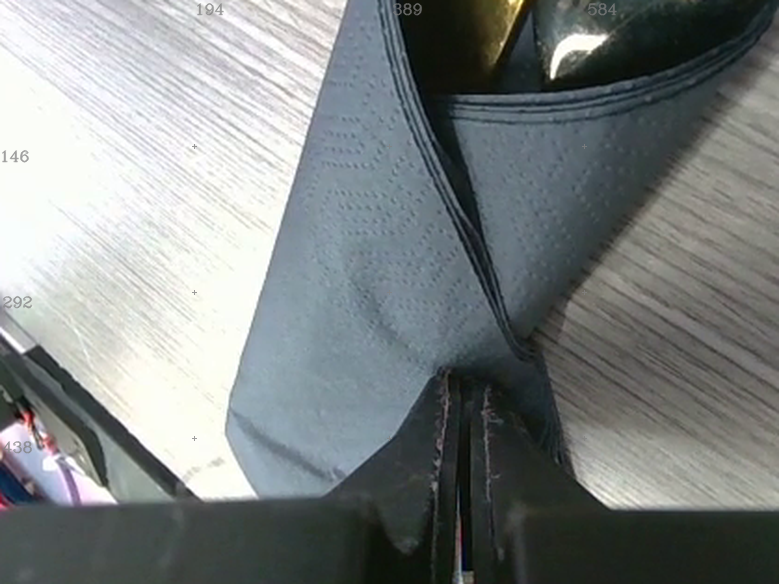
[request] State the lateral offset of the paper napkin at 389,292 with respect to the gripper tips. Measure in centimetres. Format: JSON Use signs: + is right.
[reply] {"right_cm": -1.5}
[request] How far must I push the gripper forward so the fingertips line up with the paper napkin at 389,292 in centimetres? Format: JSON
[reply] {"estimate_cm": 0.9}
